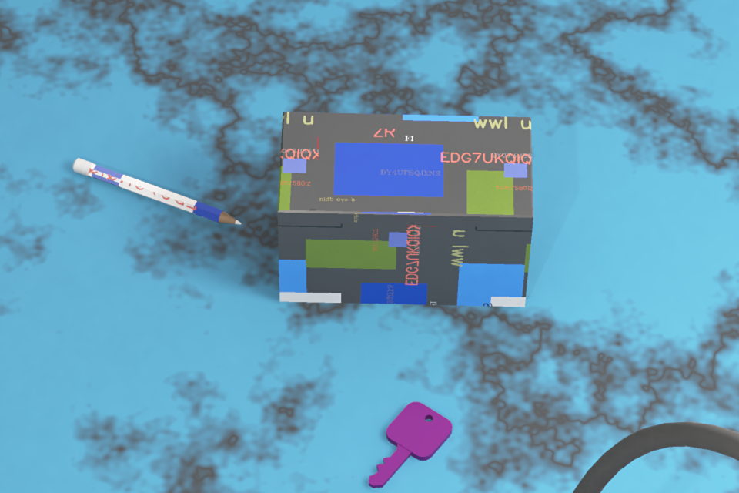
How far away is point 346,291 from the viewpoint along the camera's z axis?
1.249 m

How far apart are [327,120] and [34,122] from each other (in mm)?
178

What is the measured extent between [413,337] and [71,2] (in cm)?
28.4

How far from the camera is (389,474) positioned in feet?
3.915

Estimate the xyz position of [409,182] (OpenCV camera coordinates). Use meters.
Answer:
(0.019, -0.030, 1.212)

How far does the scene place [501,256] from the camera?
1225mm

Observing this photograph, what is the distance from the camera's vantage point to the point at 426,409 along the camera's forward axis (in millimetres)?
1215

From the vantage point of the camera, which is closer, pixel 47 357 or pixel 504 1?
pixel 47 357

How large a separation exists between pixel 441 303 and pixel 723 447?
1.351ft

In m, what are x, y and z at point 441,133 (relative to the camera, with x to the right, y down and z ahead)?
(0.034, -0.054, 1.231)

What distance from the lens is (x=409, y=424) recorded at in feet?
3.970

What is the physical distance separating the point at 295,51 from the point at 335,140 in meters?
0.142

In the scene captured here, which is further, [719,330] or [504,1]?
[504,1]

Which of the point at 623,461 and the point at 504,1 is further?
the point at 504,1

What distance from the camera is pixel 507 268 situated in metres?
1.232

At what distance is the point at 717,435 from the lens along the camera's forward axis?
0.858m

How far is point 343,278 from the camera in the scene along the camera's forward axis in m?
1.241
